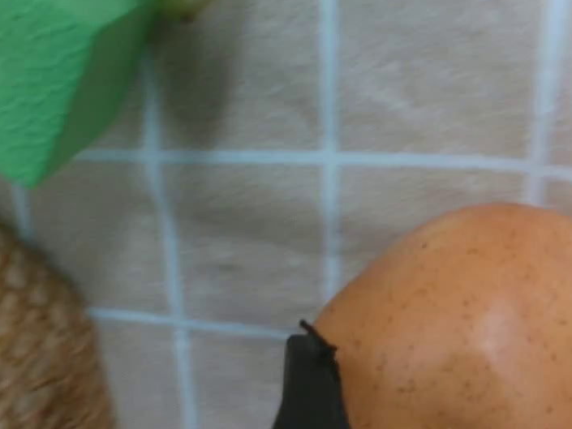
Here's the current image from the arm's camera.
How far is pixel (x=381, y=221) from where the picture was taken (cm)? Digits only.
15.7
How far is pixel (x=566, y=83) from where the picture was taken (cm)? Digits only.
13.5
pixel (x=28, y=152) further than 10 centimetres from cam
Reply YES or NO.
YES
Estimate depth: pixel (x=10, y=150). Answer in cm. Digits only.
12.8
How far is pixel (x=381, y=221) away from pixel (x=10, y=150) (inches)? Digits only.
3.0
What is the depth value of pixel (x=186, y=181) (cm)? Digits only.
16.4
